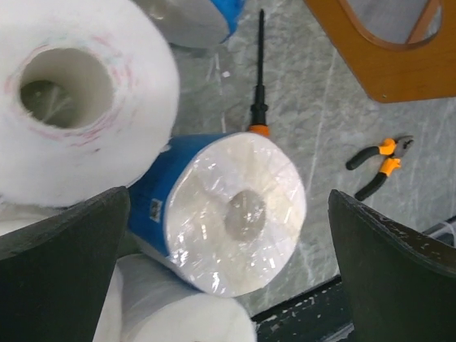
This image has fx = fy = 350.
[request] Picture this frame reflected across its horizontal center line. On which side of the bare white roll at (30,24), left or right, does the pliers at (393,148) land?
[reply] right
[request] Were both items moved onto the same ray from the camera without changing their distances, which would be the occluded one, the pliers at (393,148) or the bare white roll at (30,24)?
[reply] the pliers
[request] Using top-left origin pixel coordinates, which of the bare white roll at (30,24) or the pliers at (393,148) has the maximum vertical coordinate?
[reply] the pliers
[request] If a divider is placed between the bare white roll at (30,24) and the pliers at (393,148), on which side of it in the image does the pliers at (393,148) end up, left or right?
[reply] right
[request] In a top-to-bottom list of what's in the photo, would the bare white roll at (30,24) be placed ahead of the pliers at (393,148)?
[reply] yes
